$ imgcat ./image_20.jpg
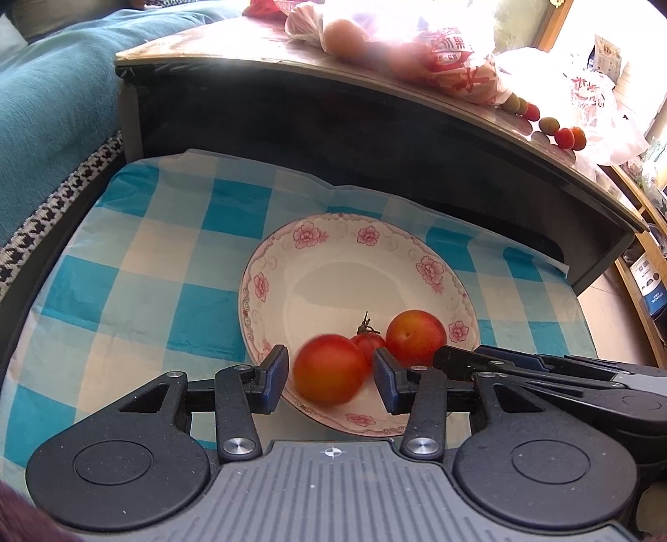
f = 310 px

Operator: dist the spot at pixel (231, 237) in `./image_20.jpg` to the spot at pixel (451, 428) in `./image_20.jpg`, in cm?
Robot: 24.1
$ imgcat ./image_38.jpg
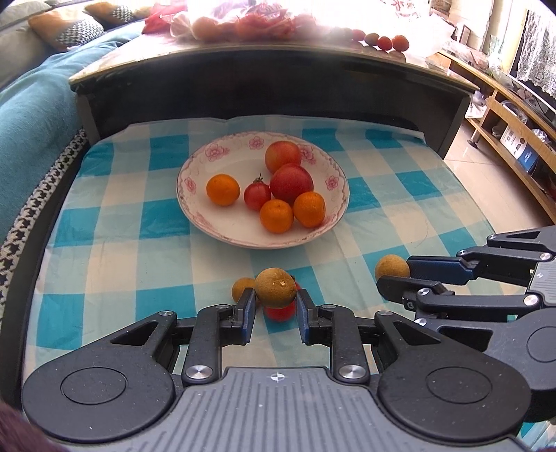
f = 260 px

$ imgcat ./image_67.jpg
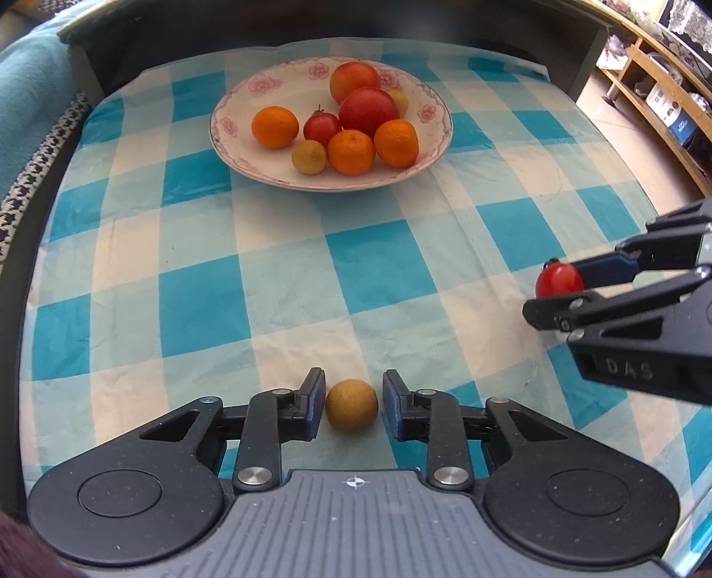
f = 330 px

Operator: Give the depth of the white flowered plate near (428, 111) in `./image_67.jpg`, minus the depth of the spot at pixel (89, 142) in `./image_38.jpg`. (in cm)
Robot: -4.8
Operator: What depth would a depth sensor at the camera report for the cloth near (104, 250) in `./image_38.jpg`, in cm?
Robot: 22.9
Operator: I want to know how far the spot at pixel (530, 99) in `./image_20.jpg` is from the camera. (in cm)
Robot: 31.1
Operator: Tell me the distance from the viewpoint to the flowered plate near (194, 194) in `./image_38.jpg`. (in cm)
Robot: 26.8
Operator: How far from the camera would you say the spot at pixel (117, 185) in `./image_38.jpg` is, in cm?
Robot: 28.6
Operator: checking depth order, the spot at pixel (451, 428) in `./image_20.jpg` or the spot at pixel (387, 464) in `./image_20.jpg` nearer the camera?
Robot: spot at pixel (387, 464) in `./image_20.jpg`
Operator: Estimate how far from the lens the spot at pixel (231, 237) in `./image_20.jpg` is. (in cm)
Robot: 26.2
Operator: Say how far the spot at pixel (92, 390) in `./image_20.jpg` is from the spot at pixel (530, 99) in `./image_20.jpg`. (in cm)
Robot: 56.5
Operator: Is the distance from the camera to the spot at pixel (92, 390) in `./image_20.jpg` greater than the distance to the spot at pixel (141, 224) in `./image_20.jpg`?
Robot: No
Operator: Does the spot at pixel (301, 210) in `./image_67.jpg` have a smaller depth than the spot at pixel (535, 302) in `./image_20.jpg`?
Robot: Yes
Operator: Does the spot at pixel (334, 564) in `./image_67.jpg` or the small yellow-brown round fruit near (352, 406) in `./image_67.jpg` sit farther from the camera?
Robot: small yellow-brown round fruit near (352, 406) in `./image_67.jpg`
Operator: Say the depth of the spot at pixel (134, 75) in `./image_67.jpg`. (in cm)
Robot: 22.5
